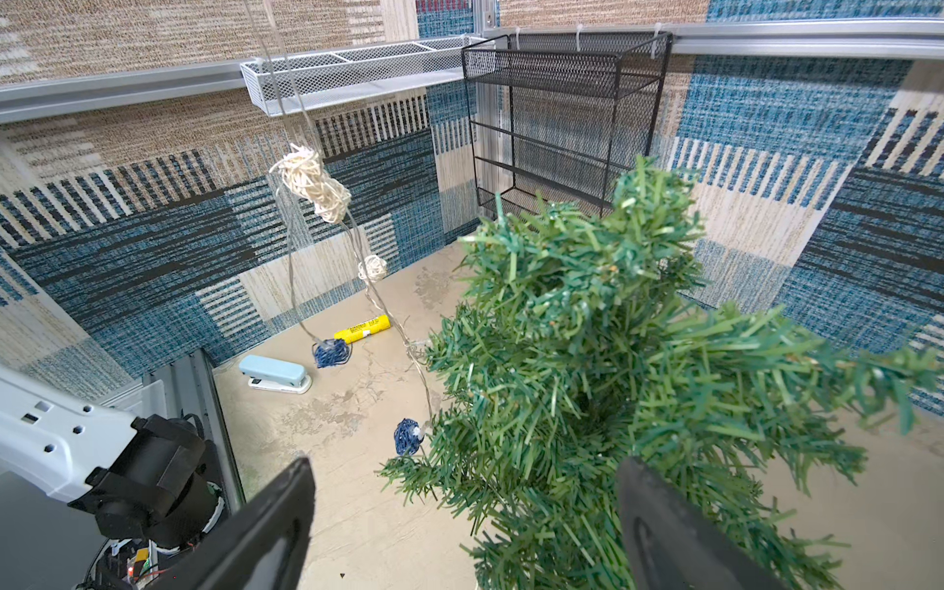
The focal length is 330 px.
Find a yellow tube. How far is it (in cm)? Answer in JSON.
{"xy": [362, 330], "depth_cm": 60.5}
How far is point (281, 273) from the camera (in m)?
0.669
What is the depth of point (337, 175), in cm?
65.9
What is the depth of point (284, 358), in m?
0.590
